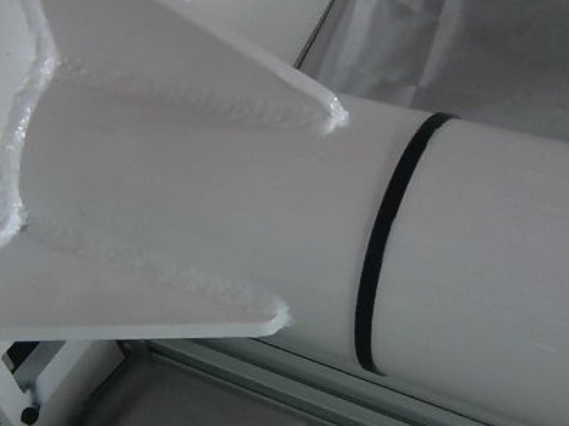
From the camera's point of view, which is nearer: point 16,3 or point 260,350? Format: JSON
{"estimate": "point 16,3"}
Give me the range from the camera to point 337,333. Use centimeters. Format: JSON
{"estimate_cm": 28.4}
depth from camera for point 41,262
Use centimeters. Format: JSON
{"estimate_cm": 33.0}
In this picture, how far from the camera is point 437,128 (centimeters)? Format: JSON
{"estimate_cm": 28.5}
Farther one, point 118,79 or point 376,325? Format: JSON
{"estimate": "point 118,79"}
